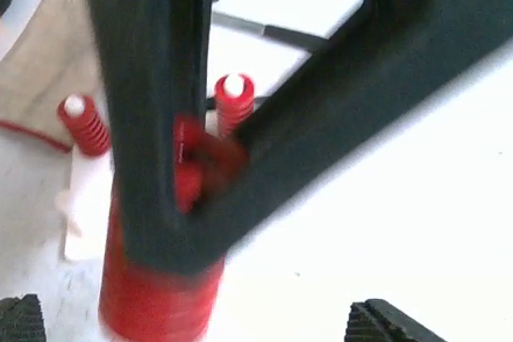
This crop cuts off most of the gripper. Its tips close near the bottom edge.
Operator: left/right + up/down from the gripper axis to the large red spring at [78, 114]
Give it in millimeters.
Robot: 90 mm left; 38 mm down
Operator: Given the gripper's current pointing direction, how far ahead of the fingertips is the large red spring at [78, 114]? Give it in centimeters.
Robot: About 24.5 cm
